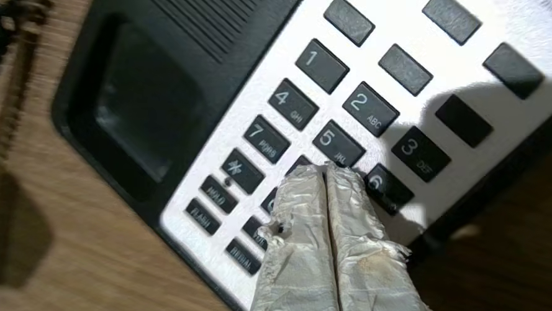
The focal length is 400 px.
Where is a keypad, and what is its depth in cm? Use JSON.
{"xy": [368, 108], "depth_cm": 11.7}
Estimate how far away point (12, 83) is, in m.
0.205
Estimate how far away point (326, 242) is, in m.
0.092
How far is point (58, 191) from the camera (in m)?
0.207
